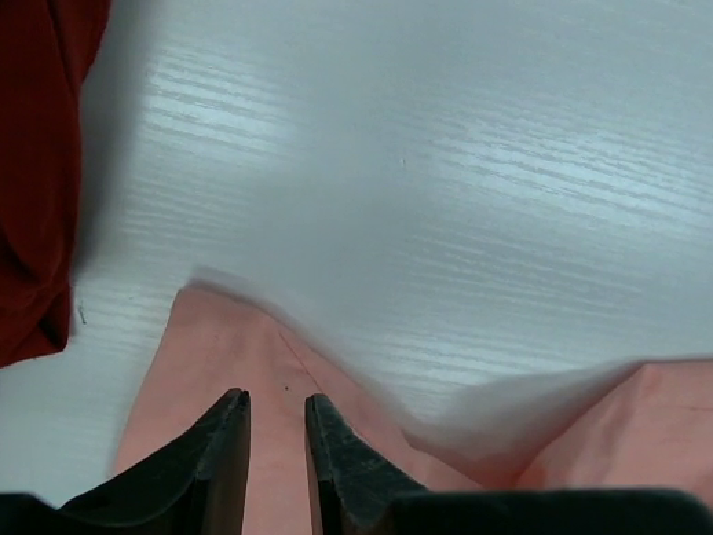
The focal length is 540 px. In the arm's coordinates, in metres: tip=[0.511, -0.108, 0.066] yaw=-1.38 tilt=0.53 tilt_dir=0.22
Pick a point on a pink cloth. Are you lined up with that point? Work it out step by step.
Pink cloth: pixel (660, 432)
Going straight down, the gripper lands at: (284, 342)
Gap right in the picture ~ 0.139 m
Gap up in the picture ~ -0.035 m
Picture right, in the arm's axes = (cos(yaw), sin(yaw)) = (cos(-1.38), sin(-1.38)) = (0.190, -0.982)
Picture up, in the arm's axes = (-sin(yaw), cos(yaw)) = (0.982, 0.190)
Move = gap right * picture right + gap up * picture up = 0.139 * (0.190, -0.982) + (-0.035) * (0.982, 0.190) = (-0.008, -0.143) m
Goal = tip + move = (0.511, -0.108) + (-0.008, -0.143) = (0.503, -0.251) m
Distance to move = sqrt((-0.008)**2 + (-0.143)**2) = 0.143 m
Lined up (within 0.02 m)? 0.143 >= 0.02, so no
